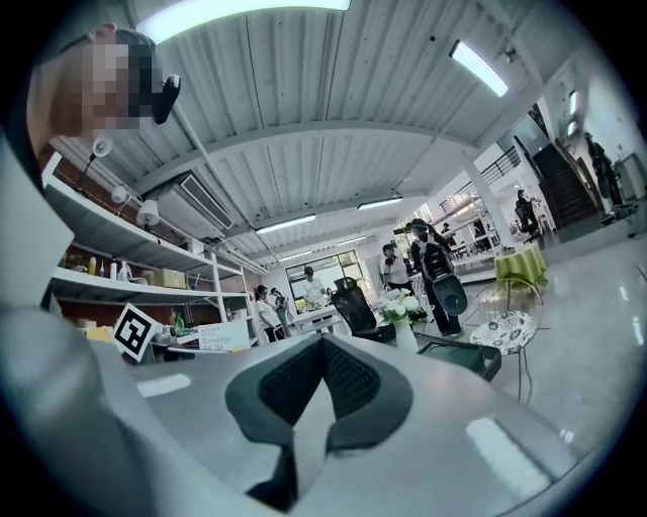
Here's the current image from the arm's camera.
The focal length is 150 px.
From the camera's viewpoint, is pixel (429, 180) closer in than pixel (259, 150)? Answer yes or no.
no
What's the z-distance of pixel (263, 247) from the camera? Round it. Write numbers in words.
four hundred fifty-one centimetres
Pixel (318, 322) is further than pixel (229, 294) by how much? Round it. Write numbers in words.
fifty centimetres
